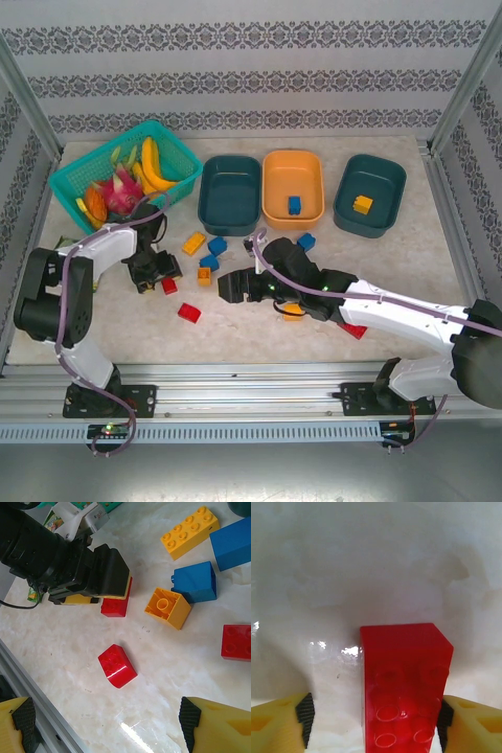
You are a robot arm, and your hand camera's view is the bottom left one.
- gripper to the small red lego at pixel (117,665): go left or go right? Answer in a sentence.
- To reach the small red lego at pixel (117,665), the hand has to go right.
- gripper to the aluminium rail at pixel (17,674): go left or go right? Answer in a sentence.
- To reach the aluminium rail at pixel (17,674), the hand has to go left.
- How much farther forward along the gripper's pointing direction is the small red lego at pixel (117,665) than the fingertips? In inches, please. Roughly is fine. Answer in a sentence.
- The forward distance from the fingertips along the gripper's pointing direction to the small red lego at pixel (117,665) is 6 inches.
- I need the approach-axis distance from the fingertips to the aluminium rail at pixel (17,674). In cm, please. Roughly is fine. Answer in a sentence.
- The forward offset of the aluminium rail at pixel (17,674) from the gripper's fingertips along the gripper's pointing direction is 27 centimetres.
